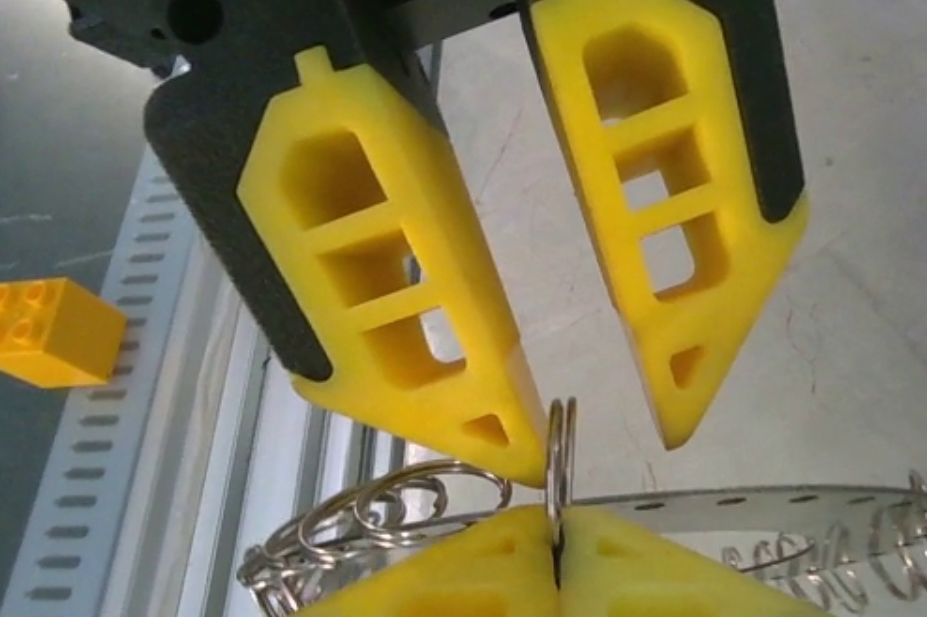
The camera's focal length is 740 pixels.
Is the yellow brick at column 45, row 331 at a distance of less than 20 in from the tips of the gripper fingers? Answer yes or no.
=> Yes
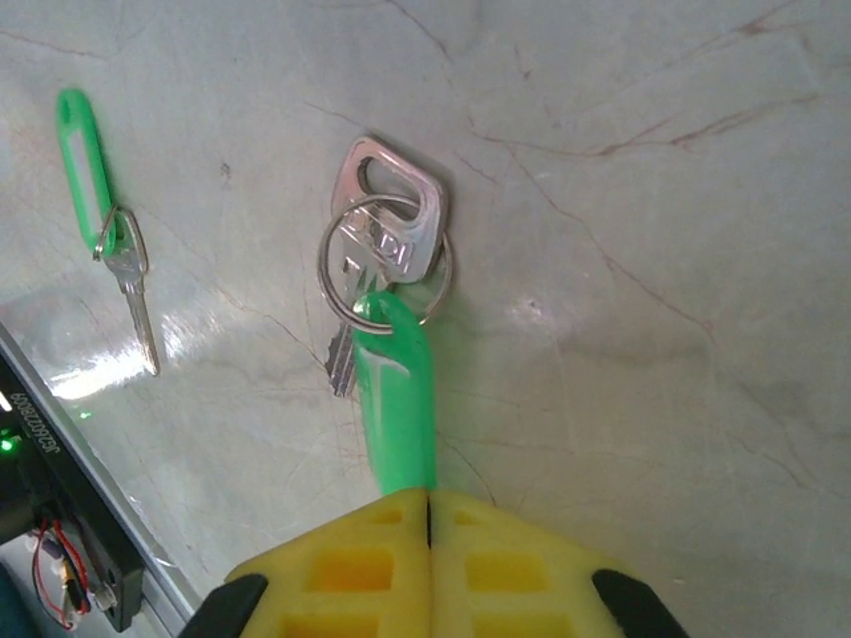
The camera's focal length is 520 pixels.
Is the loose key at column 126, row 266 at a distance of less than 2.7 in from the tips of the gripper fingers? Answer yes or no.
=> No
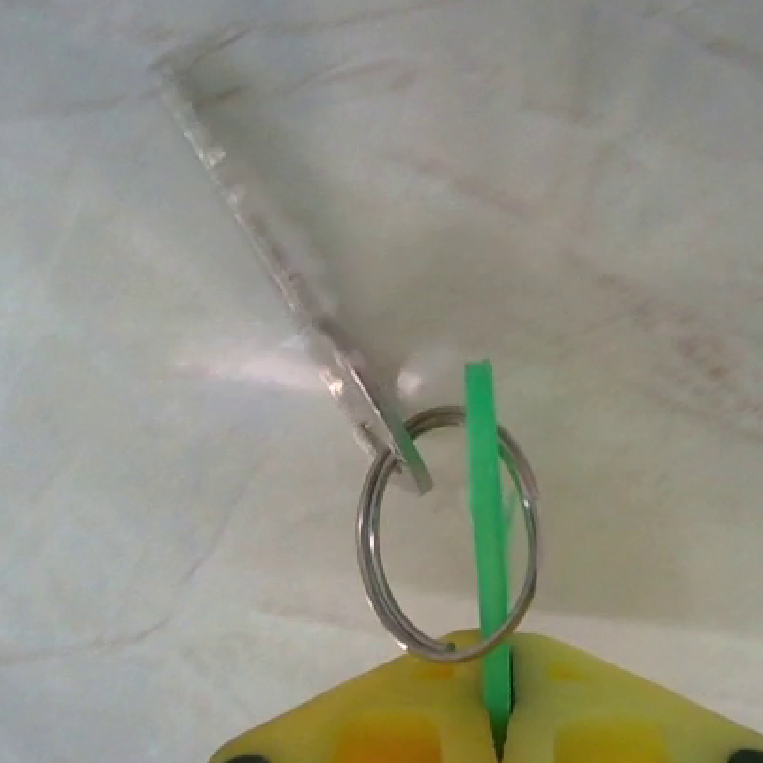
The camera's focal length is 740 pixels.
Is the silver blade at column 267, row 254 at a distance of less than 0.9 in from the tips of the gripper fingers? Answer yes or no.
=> No
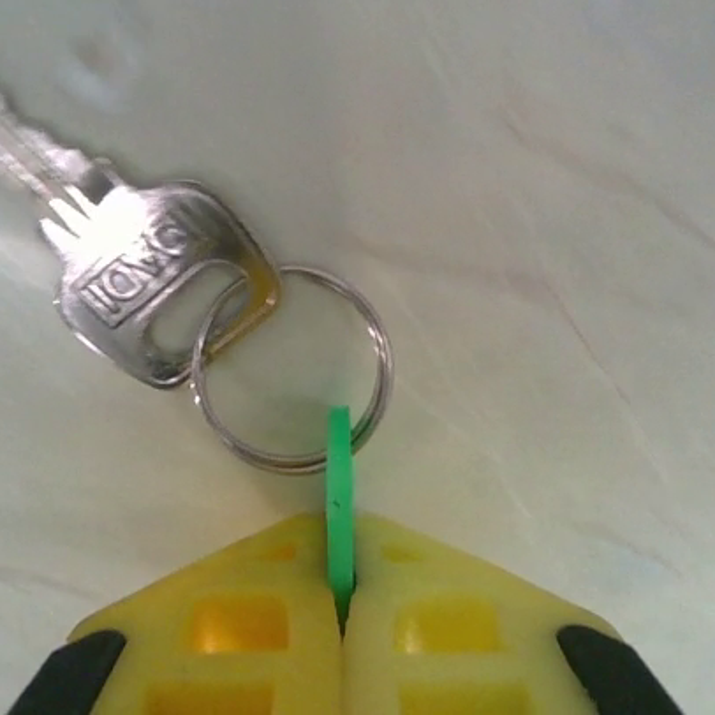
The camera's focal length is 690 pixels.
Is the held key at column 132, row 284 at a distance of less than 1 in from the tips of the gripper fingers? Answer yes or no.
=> No
